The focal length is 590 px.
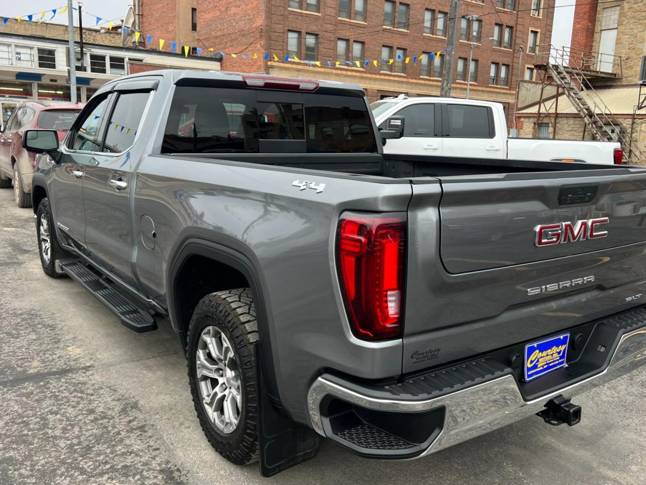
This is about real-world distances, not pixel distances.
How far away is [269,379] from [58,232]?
386 cm

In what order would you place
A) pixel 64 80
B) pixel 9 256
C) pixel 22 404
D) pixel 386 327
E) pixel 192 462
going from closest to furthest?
1. pixel 386 327
2. pixel 192 462
3. pixel 22 404
4. pixel 9 256
5. pixel 64 80

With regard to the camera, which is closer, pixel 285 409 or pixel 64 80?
pixel 285 409

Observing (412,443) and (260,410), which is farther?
(260,410)

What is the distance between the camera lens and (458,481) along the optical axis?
9.40 feet

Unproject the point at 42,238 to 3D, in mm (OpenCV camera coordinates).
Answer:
(-2952, -37, 6298)

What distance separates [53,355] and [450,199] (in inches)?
134

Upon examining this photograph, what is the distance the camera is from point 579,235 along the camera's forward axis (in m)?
2.53

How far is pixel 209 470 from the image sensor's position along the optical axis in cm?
291

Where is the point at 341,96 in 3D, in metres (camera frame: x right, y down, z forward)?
(0.14, -1.08, 4.33)

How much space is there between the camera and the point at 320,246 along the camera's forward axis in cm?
217

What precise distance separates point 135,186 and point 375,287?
2151mm

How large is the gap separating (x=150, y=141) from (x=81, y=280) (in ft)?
5.46

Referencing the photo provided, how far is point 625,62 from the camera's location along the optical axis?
3195cm

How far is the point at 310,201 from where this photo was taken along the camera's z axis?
2247 mm

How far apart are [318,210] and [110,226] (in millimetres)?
2437

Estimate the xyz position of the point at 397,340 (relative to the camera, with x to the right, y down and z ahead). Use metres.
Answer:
(0.27, 0.36, 2.11)

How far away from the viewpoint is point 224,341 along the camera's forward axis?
2.83 metres

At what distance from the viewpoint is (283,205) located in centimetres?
239

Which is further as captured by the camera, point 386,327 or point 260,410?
point 260,410

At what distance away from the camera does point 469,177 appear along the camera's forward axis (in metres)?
2.24

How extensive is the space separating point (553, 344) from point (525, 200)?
29.9 inches

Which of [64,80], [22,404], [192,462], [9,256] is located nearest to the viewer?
[192,462]
